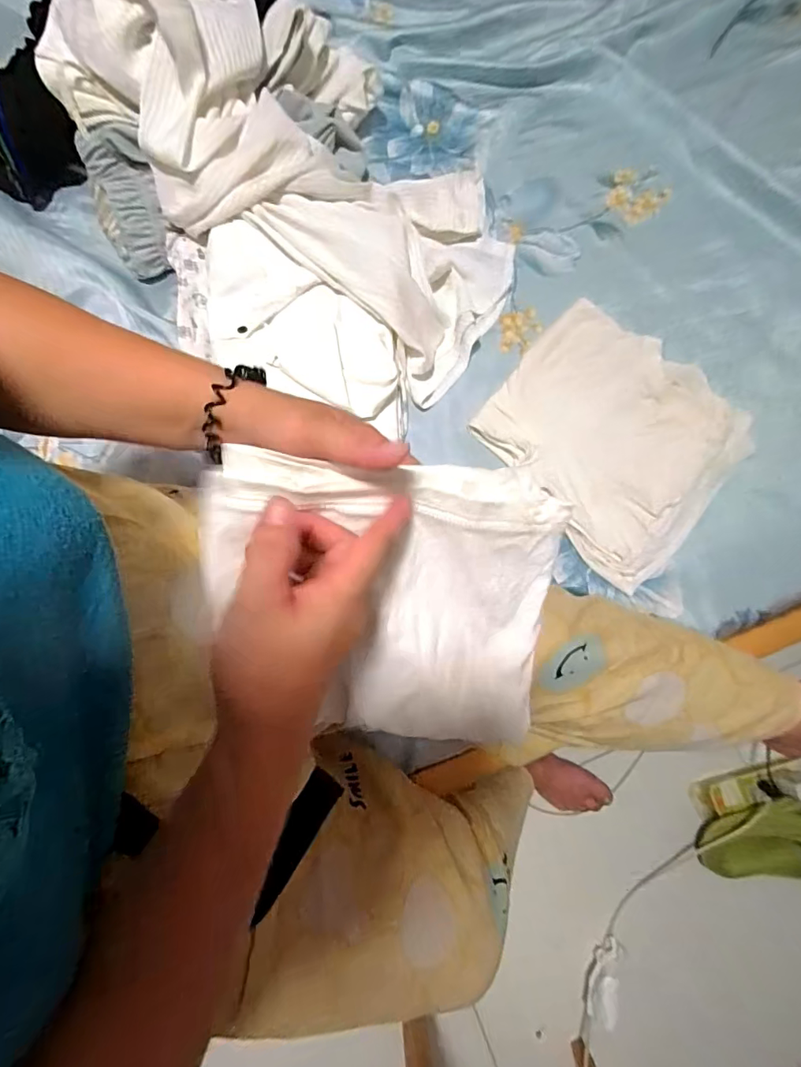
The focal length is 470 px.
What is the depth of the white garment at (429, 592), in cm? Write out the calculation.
Edges: (202, 576), (552, 576)
Physical size ≈ 23.2 cm
Size in pixels = 552 − 202 = 350 px
Distance from the camera = focal length × physical size / size in pixels = 470 × 23.2 / 350 = 31.2 cm
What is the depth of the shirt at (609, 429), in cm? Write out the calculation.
Edges: (516, 368), (702, 515)
Physical size ≈ 28.1 cm
Size in pixels = √((702 − 516)² + (515 − 368)²) = 237 px
Distance from the camera = focal length × physical size / size in pixels = 470 × 28.1 / 237 = 55.7 cm
